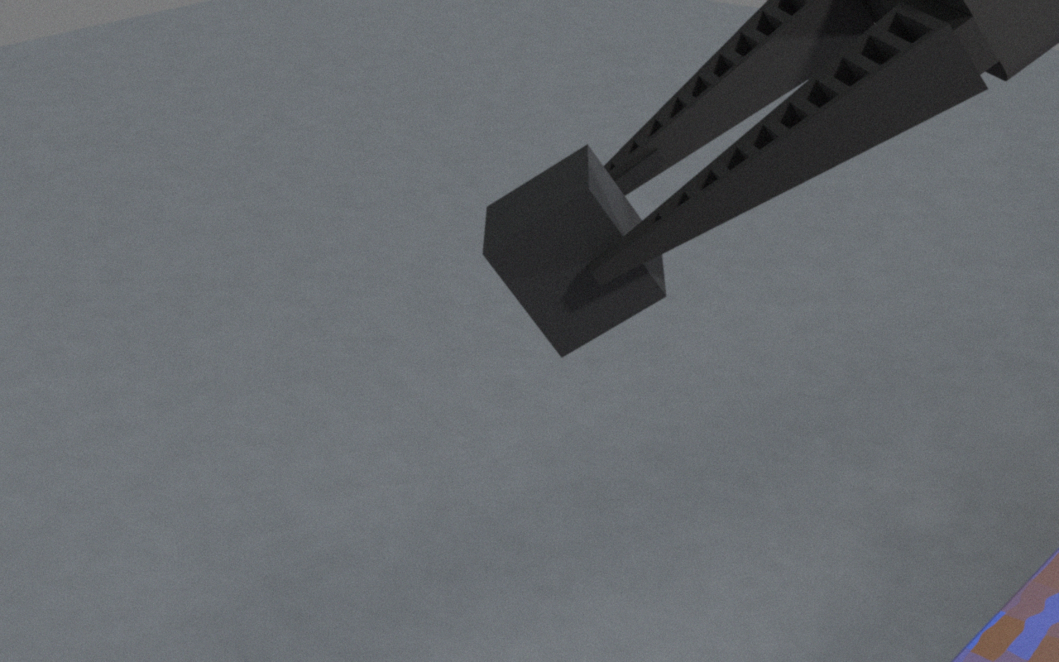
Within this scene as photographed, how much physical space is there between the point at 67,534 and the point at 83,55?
312.1cm

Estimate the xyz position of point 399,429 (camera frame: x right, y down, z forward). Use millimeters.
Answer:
(-215, 162, 3053)

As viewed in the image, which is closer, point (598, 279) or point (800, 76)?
point (598, 279)

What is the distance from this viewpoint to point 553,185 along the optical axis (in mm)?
443

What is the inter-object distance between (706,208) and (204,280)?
11.031 feet

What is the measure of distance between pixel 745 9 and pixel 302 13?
4.890ft

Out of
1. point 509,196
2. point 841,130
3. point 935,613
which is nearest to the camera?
point 841,130

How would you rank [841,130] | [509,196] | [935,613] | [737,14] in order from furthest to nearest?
[737,14] > [935,613] > [509,196] > [841,130]

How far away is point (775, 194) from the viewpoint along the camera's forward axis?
418 mm

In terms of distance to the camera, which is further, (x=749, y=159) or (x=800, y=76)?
(x=800, y=76)

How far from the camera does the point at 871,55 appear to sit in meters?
0.424

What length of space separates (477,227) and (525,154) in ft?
1.953

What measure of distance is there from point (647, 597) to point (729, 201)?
85.18 inches

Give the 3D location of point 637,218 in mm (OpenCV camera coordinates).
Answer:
(27, -28, 457)

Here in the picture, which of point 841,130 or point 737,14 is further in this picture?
point 737,14

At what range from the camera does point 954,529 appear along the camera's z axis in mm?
2740

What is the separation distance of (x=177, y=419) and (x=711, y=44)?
10.178ft

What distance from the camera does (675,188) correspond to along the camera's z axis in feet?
14.216

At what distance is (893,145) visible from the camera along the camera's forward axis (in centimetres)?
470.0

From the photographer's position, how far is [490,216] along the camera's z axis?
453mm

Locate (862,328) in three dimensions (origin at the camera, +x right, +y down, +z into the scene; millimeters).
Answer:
(629, -4, 3498)

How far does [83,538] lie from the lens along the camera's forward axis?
268.6 centimetres

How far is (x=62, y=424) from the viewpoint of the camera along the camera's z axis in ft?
10.033
